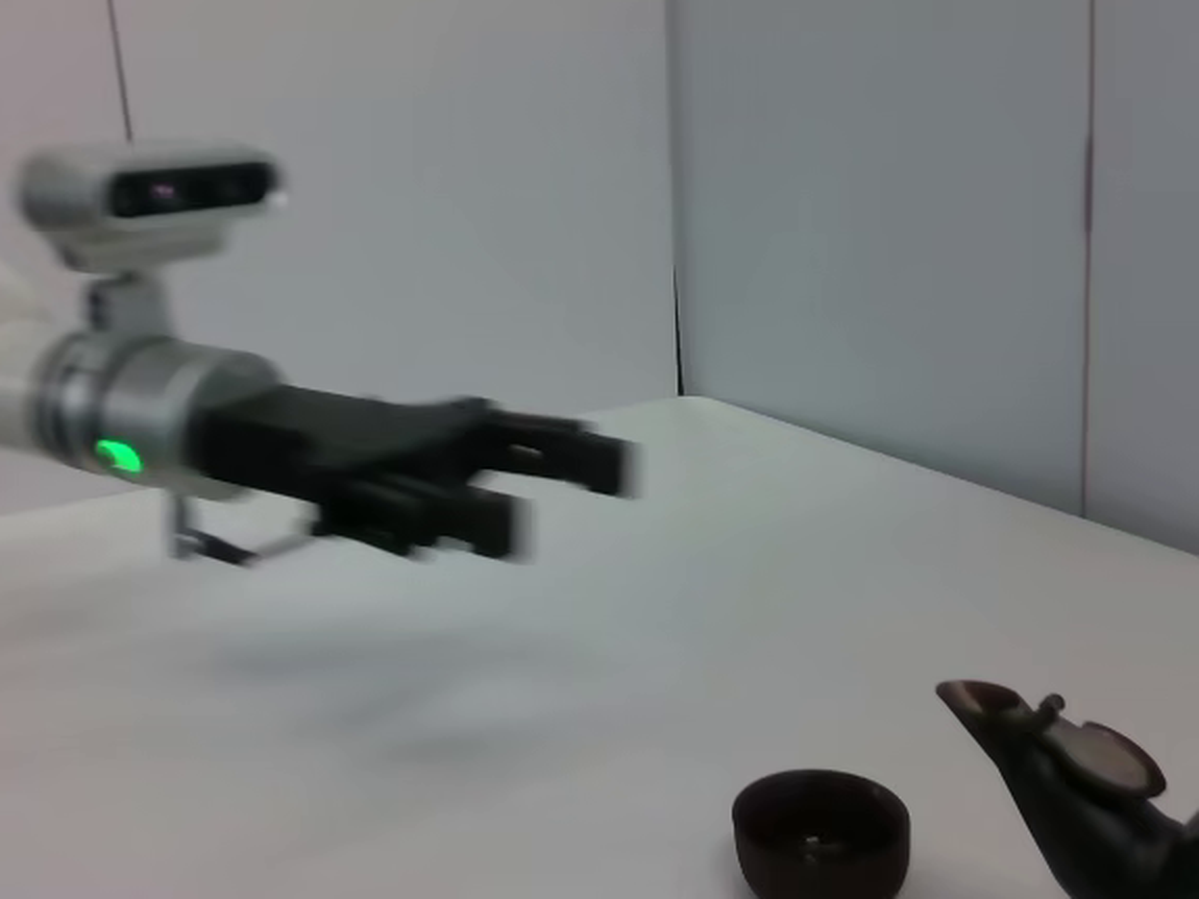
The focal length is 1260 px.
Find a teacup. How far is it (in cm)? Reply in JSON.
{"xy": [820, 829], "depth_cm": 38.8}
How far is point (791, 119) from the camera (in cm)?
86.5
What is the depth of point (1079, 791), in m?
0.264
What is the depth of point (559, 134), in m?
0.944
